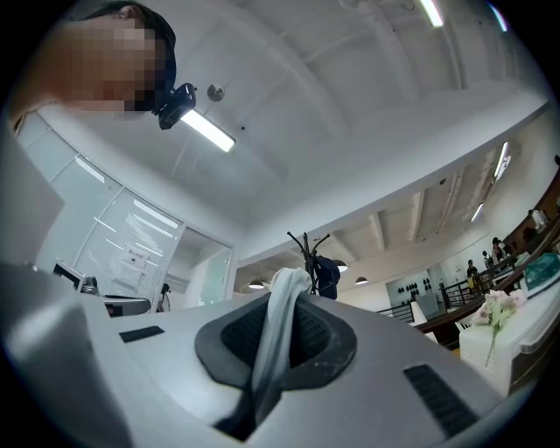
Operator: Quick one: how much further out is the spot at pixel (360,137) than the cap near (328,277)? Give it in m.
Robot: 0.99
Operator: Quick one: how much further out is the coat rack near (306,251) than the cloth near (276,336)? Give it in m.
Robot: 0.74
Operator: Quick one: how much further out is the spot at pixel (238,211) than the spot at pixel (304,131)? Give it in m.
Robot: 0.82
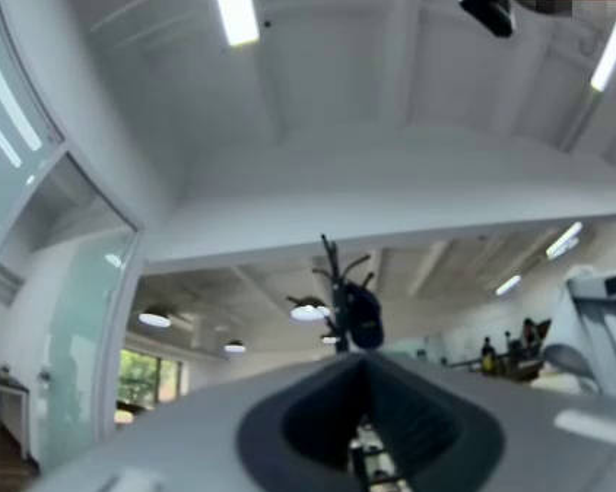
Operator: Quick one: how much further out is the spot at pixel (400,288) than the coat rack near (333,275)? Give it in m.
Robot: 5.02
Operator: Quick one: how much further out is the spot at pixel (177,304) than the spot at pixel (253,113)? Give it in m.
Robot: 2.57
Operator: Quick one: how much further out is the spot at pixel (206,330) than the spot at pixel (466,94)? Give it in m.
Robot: 2.65
